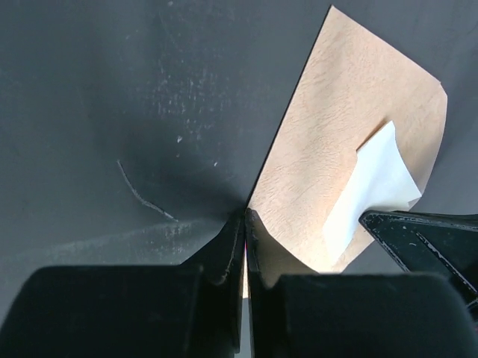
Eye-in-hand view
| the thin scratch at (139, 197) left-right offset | left 4 centimetres |
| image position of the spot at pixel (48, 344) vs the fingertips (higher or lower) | lower |
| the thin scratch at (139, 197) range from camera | 12 centimetres |
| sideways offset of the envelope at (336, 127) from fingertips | right 5 centimetres |
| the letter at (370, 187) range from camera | 20 centimetres |
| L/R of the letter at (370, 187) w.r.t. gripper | right |
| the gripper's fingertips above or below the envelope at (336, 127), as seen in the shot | below |
